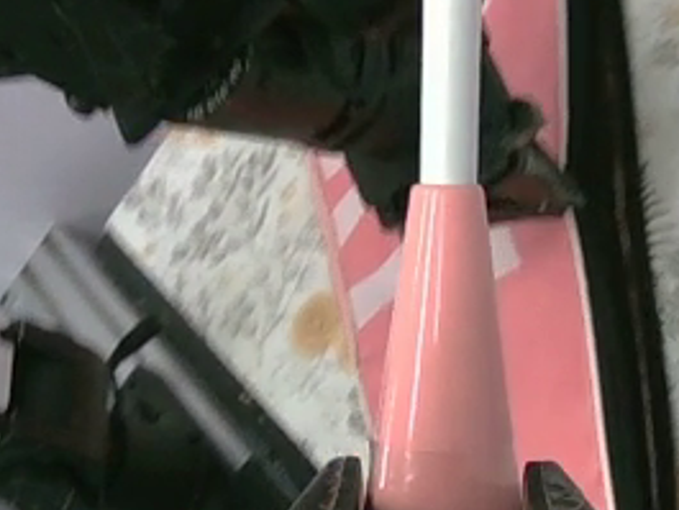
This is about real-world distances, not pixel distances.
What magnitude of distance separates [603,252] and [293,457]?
0.688 feet

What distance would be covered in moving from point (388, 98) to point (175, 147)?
0.437 meters

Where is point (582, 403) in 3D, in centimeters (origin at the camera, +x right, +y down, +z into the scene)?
(10.2, 6.2, 40.9)

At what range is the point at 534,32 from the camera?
1.702ft

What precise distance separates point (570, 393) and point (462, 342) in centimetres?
31.1

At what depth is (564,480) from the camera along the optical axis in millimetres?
128

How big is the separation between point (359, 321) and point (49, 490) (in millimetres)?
178

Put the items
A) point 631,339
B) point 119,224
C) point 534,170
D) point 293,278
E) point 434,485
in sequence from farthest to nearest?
1. point 119,224
2. point 293,278
3. point 631,339
4. point 534,170
5. point 434,485

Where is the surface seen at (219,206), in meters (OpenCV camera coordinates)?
(-0.080, -0.031, 0.699)

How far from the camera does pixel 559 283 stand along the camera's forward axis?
43.9cm

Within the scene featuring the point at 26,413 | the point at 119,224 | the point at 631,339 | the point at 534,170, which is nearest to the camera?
the point at 534,170

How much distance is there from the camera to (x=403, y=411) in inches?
4.75

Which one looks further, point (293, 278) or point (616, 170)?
point (293, 278)

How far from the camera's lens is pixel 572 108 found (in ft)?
1.620

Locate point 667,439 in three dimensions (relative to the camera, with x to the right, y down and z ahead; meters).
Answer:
(0.140, 0.079, 0.412)

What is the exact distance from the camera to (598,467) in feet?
1.283

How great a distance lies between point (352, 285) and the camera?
1.836 feet

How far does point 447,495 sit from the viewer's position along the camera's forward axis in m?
0.117

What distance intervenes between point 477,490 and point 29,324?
42.6 centimetres

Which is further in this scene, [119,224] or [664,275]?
[119,224]

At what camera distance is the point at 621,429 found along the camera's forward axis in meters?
0.400

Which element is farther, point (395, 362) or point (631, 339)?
point (631, 339)

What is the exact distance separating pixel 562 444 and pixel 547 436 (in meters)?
0.010
